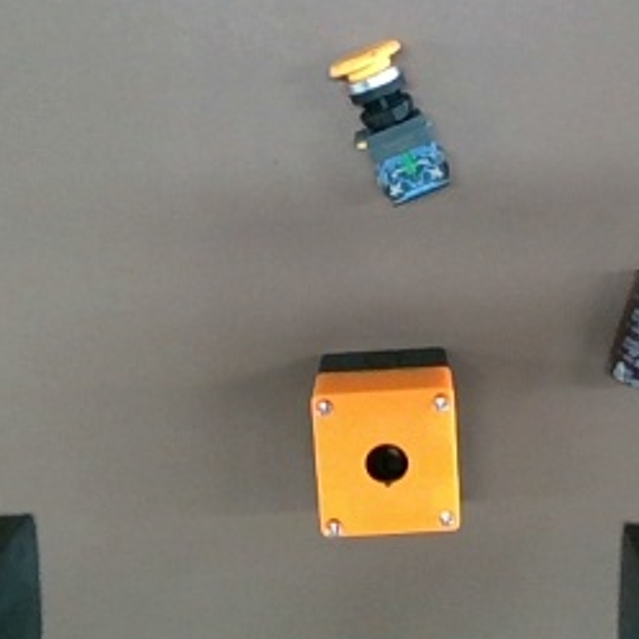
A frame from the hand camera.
- narrower than 0.1 metres, the orange box?
A. No B. Yes
- B
- Report the depth value at the orange box.
A. 0.500 metres B. 0.986 metres
- A
